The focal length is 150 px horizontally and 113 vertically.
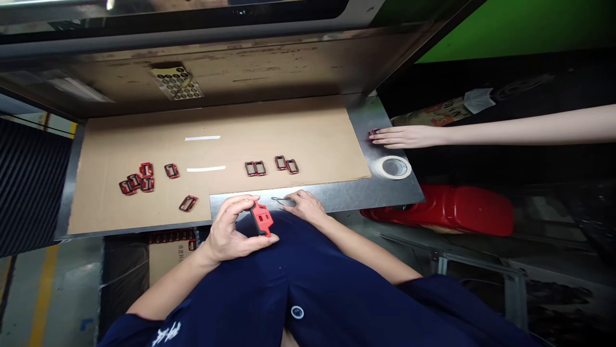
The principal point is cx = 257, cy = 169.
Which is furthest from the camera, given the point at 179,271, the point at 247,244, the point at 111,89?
the point at 111,89

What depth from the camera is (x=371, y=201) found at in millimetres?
500

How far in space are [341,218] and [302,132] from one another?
1137 mm

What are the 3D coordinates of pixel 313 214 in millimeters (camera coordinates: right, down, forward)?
(147, 155, 398)

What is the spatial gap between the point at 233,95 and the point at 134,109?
0.362m

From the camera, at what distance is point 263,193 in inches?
19.85

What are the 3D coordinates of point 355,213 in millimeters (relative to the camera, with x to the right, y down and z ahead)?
(813, 480, 1260)

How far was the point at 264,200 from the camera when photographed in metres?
0.499

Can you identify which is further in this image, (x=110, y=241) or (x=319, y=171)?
(x=110, y=241)

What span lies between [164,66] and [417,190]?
0.896 meters

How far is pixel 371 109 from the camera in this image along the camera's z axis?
0.576m

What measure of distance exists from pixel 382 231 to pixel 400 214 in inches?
17.44

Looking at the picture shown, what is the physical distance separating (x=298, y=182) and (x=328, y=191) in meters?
0.107

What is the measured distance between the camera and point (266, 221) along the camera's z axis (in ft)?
0.673

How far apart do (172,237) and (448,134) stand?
1195 millimetres

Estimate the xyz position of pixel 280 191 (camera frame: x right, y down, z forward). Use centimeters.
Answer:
(7.6, 9.4, 50.9)

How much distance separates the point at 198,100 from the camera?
0.545 metres

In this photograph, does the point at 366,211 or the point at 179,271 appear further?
the point at 366,211

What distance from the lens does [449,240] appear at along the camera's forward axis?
1365 mm

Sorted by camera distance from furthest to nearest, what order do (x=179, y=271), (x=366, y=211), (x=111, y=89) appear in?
(x=366, y=211)
(x=111, y=89)
(x=179, y=271)

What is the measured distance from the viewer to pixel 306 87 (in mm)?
534

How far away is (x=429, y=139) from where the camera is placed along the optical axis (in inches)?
16.45

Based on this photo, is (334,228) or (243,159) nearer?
(334,228)
